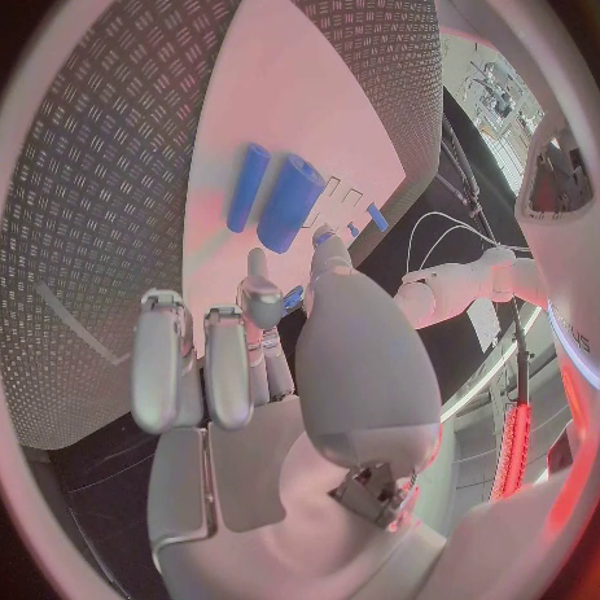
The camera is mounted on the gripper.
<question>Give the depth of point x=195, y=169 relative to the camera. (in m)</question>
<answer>Roughly 0.078 metres.</answer>
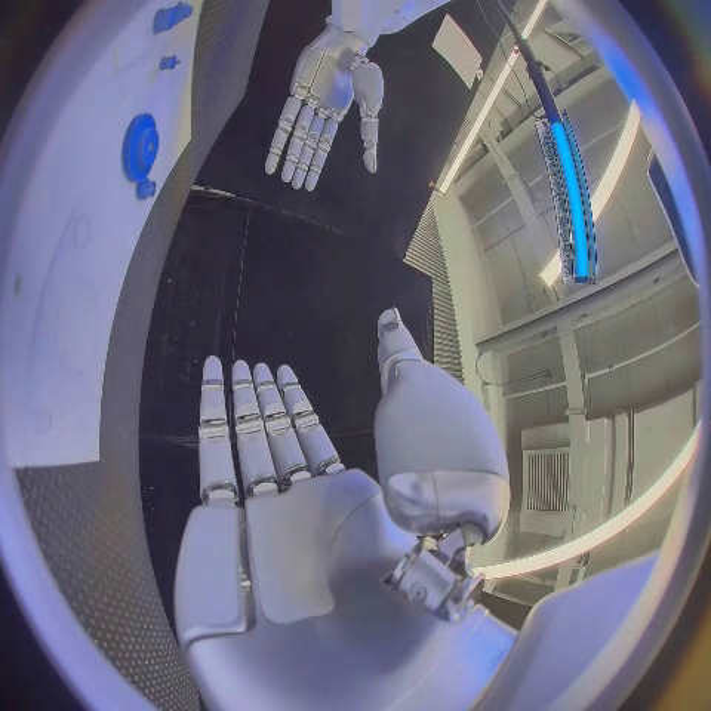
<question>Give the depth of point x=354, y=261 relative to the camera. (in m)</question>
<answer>Roughly 0.996 metres.</answer>
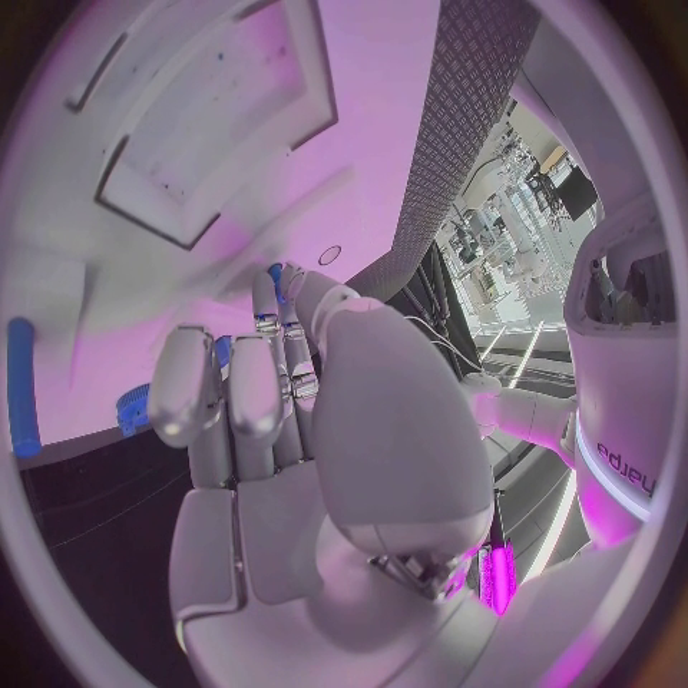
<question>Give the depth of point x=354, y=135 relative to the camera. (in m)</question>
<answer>Roughly 0.076 metres.</answer>
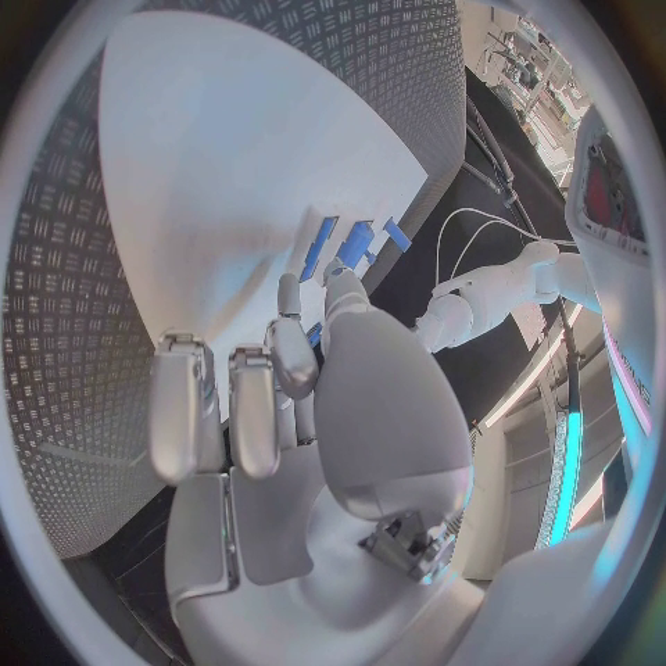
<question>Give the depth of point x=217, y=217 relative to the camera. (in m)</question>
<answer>Roughly 0.071 metres.</answer>
